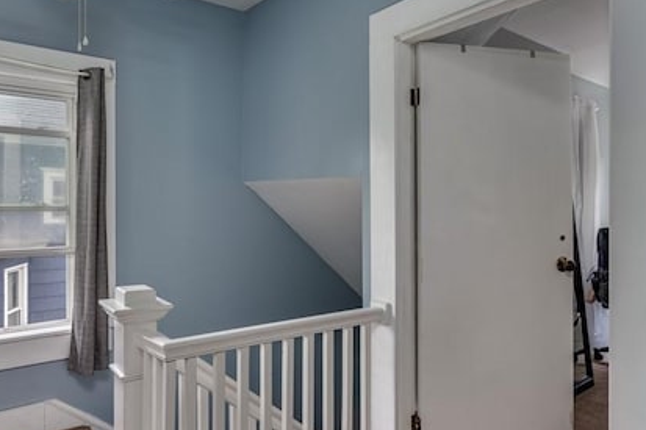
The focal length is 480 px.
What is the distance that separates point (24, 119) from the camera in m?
2.23

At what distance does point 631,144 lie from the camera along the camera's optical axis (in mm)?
1401

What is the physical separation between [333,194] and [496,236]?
85cm

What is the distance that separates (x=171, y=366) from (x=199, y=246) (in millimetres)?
1376

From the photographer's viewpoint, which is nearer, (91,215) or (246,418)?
(246,418)

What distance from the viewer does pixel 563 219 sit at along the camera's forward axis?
2277 mm

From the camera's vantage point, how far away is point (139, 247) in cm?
259

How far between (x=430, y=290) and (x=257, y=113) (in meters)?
1.49

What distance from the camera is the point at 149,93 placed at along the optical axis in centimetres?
260

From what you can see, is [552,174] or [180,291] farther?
[180,291]

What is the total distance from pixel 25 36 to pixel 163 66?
0.71m

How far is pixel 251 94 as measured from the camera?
9.58 ft

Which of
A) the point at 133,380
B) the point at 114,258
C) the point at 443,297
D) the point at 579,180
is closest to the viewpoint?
the point at 133,380

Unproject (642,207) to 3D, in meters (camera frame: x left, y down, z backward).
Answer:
(-0.84, -0.02, -1.39)

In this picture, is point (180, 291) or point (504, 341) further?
point (180, 291)

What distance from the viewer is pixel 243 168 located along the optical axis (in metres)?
3.00

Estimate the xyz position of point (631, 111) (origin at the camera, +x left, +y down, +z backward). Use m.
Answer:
(-0.82, -0.28, -1.40)

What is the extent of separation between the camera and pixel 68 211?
2.38m

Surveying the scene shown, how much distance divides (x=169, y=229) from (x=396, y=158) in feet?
4.63

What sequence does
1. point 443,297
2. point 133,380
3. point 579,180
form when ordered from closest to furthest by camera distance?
1. point 133,380
2. point 443,297
3. point 579,180

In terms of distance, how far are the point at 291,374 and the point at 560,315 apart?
4.09 ft

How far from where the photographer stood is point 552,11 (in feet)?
8.88

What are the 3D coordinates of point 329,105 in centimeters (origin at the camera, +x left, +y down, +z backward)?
(-2, -55, -239)
